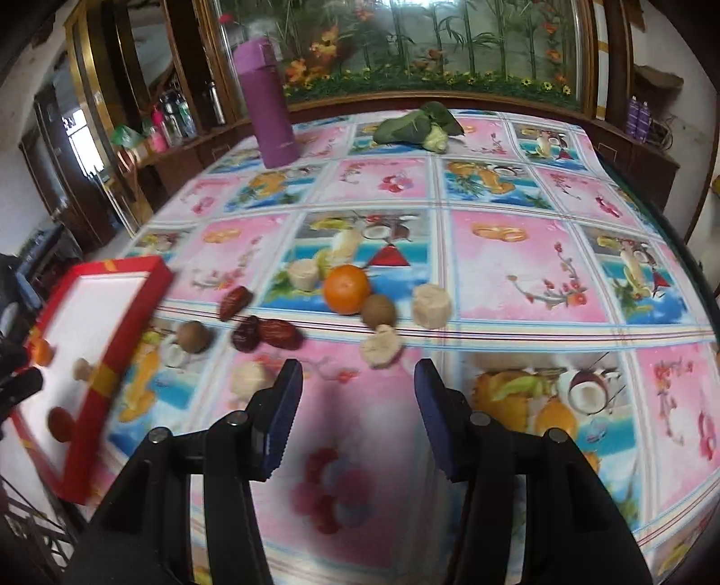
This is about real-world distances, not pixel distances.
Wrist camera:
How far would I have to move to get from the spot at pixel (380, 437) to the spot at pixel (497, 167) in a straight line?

14.0 inches

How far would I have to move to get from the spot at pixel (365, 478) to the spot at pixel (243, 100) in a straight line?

64.4 inches

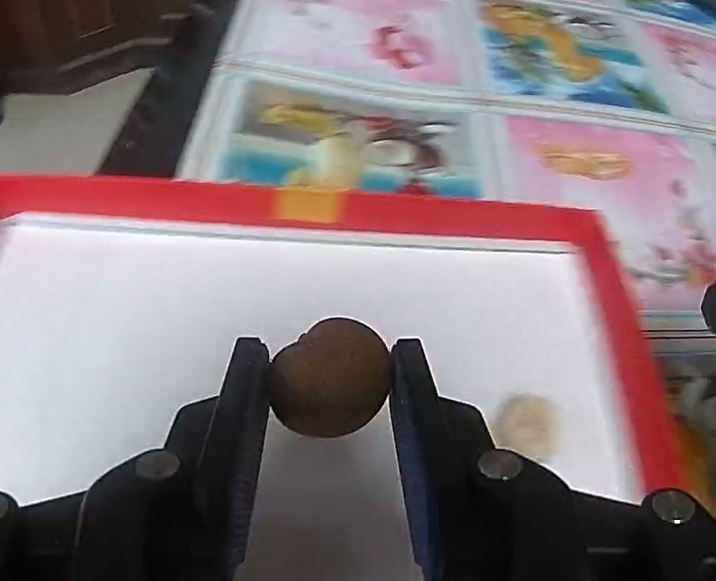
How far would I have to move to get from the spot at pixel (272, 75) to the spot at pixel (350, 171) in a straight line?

3.1 inches

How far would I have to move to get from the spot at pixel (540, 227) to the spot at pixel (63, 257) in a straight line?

7.8 inches

